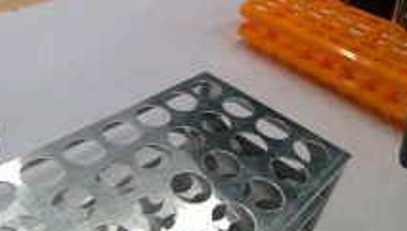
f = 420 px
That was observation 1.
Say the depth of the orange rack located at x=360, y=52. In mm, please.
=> 408 mm
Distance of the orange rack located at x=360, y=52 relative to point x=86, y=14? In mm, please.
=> 298 mm
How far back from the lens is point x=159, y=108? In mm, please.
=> 233 mm
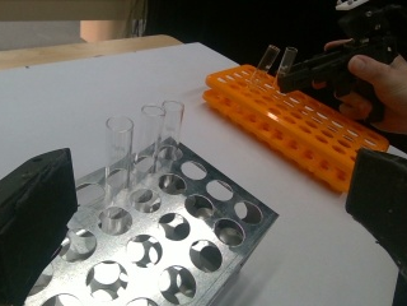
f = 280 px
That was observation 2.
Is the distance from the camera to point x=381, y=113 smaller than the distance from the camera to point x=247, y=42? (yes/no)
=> yes
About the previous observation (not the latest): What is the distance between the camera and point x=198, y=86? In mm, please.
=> 267 mm
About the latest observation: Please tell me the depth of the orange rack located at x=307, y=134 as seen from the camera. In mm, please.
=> 346 mm
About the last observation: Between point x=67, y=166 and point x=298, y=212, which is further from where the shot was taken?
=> point x=298, y=212
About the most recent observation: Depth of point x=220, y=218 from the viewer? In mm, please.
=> 172 mm
